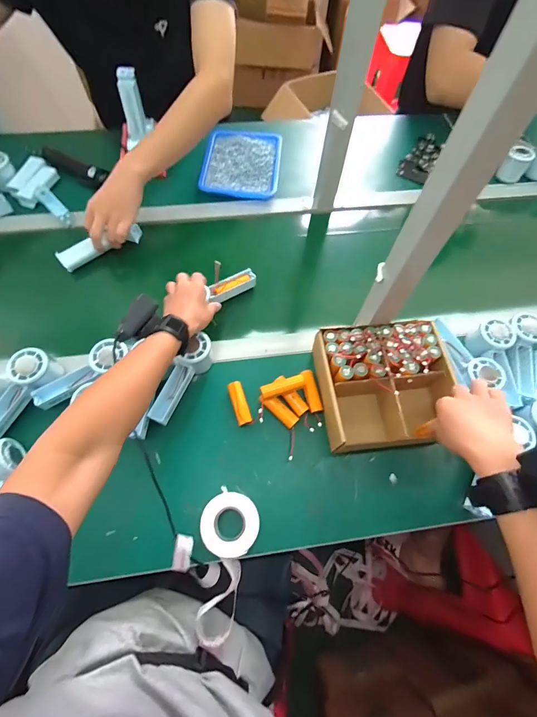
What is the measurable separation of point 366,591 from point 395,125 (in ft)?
4.94

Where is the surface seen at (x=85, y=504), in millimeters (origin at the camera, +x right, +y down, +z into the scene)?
(-162, 129, 287)

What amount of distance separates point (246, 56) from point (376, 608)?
9.153 ft

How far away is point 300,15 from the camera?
1823 millimetres

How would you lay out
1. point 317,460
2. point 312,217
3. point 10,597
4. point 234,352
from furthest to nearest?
point 312,217 > point 234,352 > point 317,460 > point 10,597

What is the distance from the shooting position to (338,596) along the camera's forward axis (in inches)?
41.60

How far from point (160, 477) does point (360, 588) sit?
0.93 metres

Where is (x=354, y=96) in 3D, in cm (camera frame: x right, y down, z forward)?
(14.3, -43.5, 54.0)

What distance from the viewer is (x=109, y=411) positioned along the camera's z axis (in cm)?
32.8

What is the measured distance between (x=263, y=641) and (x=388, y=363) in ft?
1.50

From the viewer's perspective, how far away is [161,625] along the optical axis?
1.371 ft

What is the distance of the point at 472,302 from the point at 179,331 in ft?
5.99

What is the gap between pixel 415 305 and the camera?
186.1 cm

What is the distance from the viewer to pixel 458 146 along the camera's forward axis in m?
0.29

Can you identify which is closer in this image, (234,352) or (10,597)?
(10,597)

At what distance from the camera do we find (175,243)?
822mm

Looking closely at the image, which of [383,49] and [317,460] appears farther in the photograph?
[383,49]

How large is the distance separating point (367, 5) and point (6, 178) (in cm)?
76.4

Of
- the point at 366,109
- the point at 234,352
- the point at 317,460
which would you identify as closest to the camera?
the point at 317,460

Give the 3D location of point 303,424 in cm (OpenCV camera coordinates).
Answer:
(5.5, 10.3, 51.2)

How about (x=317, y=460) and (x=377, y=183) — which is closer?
(x=317, y=460)

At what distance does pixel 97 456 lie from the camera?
1.012 ft

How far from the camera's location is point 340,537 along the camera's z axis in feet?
1.52
